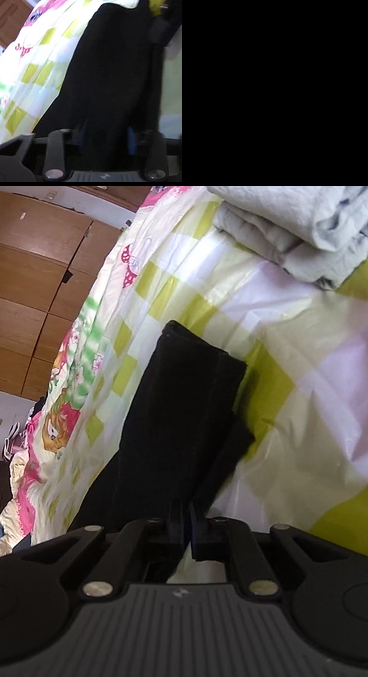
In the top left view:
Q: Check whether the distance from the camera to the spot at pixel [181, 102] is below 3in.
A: Nope.
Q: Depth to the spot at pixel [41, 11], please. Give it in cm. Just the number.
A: 105.7
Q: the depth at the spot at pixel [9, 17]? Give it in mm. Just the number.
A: 2446
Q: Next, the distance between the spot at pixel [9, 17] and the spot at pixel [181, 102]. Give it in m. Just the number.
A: 2.975
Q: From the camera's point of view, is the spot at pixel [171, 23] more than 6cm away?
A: Yep.
